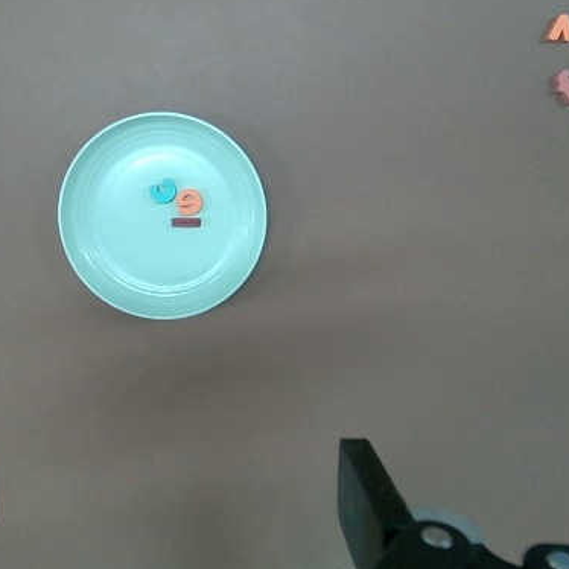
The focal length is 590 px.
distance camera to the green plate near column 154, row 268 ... 0.581 m
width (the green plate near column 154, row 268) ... 0.196 m
